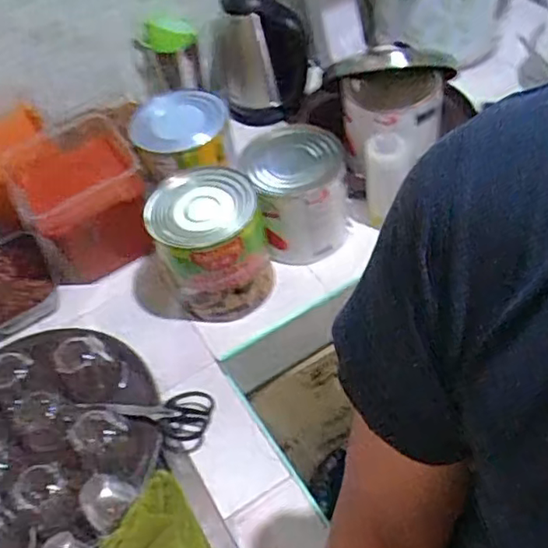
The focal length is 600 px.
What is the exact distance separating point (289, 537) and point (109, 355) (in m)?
0.338

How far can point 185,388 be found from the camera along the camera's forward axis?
81.6 centimetres

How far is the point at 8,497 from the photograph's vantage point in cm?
69.6

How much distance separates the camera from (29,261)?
100.7 centimetres

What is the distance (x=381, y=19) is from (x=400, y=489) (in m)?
0.935

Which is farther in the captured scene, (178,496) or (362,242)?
(362,242)

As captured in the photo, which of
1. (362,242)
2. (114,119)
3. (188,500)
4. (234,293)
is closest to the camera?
(188,500)

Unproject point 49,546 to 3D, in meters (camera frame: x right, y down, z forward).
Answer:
(-0.256, 0.310, 0.685)

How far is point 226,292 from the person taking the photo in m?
0.857

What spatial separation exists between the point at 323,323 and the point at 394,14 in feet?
1.966

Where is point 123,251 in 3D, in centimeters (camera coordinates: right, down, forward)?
(-25.9, -4.0, 103.2)

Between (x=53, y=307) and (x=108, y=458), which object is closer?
(x=108, y=458)

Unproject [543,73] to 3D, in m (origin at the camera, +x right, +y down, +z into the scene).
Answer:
(0.524, -0.390, 1.160)

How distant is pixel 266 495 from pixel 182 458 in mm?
119

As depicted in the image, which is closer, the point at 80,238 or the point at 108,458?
the point at 108,458

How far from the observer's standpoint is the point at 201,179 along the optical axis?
0.844 meters

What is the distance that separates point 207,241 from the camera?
81.6 cm

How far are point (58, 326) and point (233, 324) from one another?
0.892ft

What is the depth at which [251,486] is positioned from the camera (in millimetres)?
740

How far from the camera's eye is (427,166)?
314 millimetres

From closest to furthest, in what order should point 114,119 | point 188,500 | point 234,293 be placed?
point 188,500 < point 234,293 < point 114,119

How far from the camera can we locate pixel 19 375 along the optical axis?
0.796 m

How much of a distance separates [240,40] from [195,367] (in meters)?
0.587
